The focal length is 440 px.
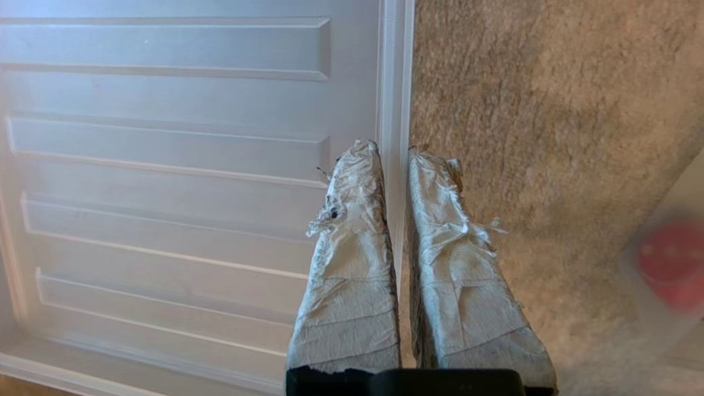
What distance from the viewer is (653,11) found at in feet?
0.72

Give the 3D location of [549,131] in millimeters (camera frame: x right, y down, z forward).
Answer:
(117, -40, 260)

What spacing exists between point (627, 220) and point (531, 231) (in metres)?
0.06

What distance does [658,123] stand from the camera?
255 millimetres

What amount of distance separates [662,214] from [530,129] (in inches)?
4.70

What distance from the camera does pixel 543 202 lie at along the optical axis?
289mm

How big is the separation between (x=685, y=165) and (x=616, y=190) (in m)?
0.04

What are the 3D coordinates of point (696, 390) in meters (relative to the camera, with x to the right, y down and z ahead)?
(0.320, 0.178, 0.407)

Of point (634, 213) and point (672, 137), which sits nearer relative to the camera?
point (672, 137)

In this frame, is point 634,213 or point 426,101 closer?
point 426,101

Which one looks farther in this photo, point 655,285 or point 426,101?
point 655,285

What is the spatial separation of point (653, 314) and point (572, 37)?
9.81 inches

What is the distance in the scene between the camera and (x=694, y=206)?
0.29m

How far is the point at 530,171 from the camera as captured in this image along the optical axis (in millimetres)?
276

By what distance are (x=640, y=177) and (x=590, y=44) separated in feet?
0.33

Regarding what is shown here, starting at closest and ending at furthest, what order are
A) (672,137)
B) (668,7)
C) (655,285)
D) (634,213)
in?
1. (668,7)
2. (672,137)
3. (634,213)
4. (655,285)

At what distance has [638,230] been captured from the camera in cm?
30.1

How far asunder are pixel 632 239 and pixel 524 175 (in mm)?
101

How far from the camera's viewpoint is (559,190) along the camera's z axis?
0.932 feet

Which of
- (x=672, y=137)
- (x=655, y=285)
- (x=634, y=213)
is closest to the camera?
(x=672, y=137)

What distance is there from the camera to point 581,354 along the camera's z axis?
15.00 inches

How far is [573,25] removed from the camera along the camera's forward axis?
224 mm

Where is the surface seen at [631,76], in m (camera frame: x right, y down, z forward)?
(0.154, -0.068, 0.239)
